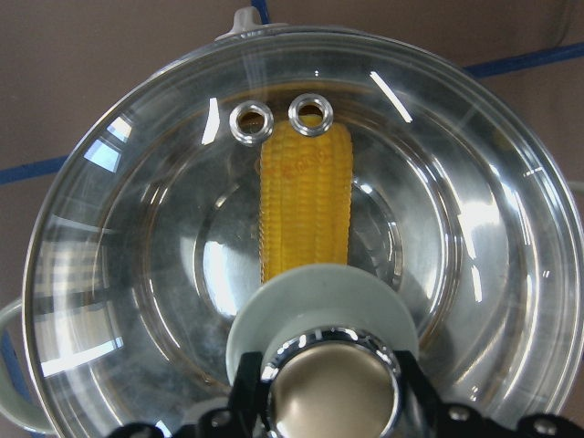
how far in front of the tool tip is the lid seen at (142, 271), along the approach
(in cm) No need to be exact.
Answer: 8
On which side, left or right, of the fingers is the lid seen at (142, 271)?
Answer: left
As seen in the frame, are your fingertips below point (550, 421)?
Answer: no
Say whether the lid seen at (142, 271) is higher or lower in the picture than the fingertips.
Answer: higher
